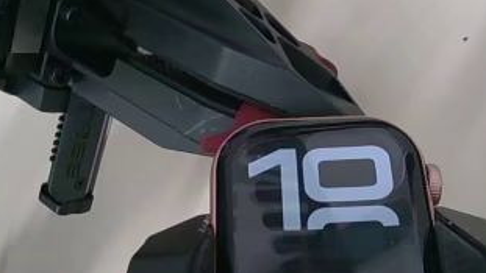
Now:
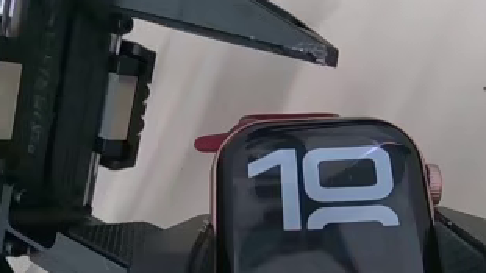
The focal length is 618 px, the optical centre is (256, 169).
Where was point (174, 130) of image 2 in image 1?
hidden
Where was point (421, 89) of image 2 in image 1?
[398, 38]
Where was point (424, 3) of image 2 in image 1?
out of view
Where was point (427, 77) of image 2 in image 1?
[406, 25]
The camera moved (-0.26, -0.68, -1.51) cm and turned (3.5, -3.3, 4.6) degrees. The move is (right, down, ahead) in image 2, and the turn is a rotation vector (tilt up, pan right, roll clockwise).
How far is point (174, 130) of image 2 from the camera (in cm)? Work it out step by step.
Match in image 1: hidden, so can't triangulate
Depth by eye ≈ 31.4 cm
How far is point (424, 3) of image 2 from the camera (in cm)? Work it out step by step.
Match in image 1: out of view, so can't triangulate
Depth by eye ≈ 21.9 cm
